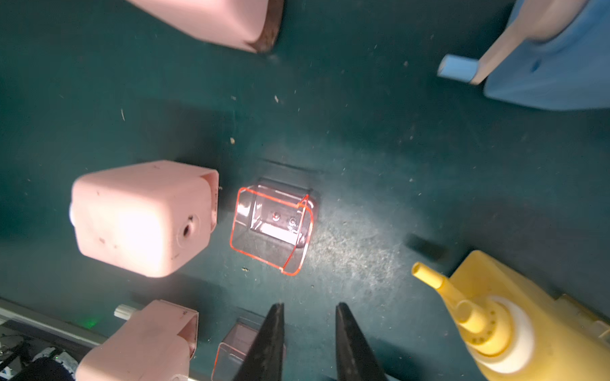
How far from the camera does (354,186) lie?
7.37 inches

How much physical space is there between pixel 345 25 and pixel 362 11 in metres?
0.013

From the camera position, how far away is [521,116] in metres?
0.160

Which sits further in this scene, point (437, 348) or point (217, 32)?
point (437, 348)

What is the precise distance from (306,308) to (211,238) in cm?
11.2

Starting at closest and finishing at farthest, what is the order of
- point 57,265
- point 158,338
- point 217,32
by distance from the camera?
1. point 217,32
2. point 158,338
3. point 57,265

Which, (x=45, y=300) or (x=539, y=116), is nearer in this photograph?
(x=539, y=116)

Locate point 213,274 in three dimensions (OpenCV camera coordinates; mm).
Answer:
(-93, 79, 227)

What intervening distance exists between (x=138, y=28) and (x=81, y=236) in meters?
0.161

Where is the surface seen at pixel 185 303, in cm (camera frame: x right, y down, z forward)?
(-12.9, 11.4, 24.1)

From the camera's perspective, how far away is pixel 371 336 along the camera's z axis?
21.4 cm

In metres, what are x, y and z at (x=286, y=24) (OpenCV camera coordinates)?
(-0.014, -0.115, 0.169)

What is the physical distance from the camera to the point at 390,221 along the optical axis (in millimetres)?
188

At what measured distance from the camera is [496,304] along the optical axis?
12.9 centimetres

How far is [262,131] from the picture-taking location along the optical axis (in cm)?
18.9

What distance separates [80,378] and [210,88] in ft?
0.765

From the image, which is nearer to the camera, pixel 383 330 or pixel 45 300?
pixel 383 330

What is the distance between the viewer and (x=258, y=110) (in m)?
0.186

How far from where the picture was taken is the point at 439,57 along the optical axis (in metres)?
0.159

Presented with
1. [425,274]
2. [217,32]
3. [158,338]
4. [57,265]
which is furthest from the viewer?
[57,265]

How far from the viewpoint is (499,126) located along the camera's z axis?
0.163 meters

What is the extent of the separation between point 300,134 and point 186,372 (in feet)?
0.747

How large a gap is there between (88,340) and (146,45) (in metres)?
0.321
